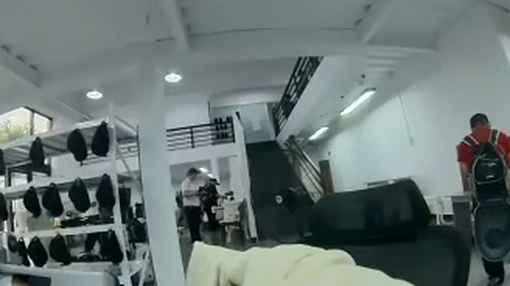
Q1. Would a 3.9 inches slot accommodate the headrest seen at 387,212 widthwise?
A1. No.

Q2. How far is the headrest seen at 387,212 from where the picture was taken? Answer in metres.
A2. Maybe 0.618 metres.

